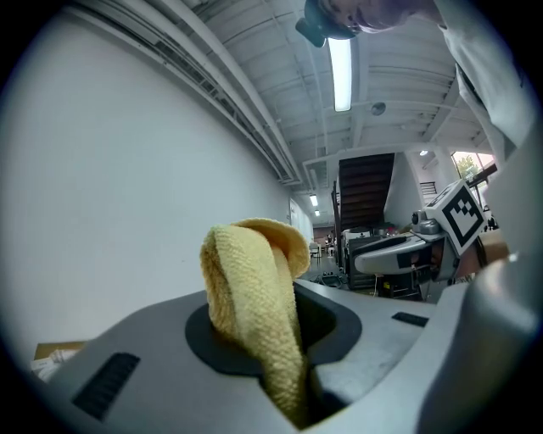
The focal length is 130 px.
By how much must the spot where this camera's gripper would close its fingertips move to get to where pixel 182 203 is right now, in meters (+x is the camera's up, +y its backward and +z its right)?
(0.158, -0.723, -0.657)

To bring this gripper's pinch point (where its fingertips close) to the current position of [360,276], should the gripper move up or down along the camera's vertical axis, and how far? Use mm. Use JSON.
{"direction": "down", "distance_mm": 869}

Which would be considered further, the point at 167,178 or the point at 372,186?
the point at 372,186

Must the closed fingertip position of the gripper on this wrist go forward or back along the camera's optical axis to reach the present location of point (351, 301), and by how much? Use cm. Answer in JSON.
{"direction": "back", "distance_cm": 5.1}

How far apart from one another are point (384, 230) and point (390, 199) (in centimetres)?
106.4

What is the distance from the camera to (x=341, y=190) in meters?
2.757

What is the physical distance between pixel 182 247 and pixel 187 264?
12.7 centimetres

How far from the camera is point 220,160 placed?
123.0 cm

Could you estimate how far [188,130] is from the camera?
877 mm

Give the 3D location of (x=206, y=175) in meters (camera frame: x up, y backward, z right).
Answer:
(0.375, -1.060, -0.584)

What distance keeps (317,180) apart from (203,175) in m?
2.761

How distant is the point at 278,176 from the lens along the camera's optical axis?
2.748 m

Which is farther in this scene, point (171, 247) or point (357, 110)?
point (357, 110)

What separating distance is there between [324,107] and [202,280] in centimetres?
229.5

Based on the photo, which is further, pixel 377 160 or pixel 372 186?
pixel 372 186

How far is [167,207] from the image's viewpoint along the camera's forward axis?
72.4cm

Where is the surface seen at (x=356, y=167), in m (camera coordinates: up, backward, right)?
(1.043, -2.293, 1.786)

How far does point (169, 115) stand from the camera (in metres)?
0.693

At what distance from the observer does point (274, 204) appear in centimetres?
245.4

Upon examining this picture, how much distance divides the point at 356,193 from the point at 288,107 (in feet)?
7.920

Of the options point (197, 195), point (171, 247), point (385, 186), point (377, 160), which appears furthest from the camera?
point (385, 186)

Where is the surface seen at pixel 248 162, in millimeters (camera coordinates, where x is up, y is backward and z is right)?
(788, -1739, -329)

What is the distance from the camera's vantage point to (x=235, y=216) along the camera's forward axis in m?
1.382

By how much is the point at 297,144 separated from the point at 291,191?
1.545 m

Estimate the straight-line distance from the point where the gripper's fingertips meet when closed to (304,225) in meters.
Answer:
4.544

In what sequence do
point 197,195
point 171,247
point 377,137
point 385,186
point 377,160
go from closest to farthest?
1. point 171,247
2. point 197,195
3. point 377,137
4. point 377,160
5. point 385,186

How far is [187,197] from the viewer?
87.8 cm
